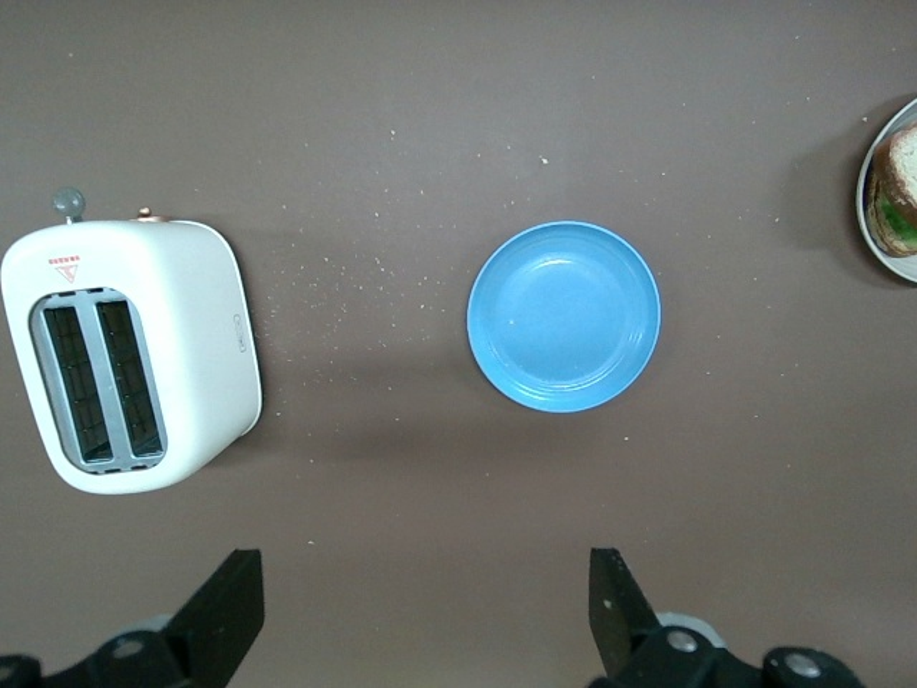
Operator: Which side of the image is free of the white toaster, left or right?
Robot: right
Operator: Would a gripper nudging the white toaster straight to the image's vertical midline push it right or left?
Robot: right
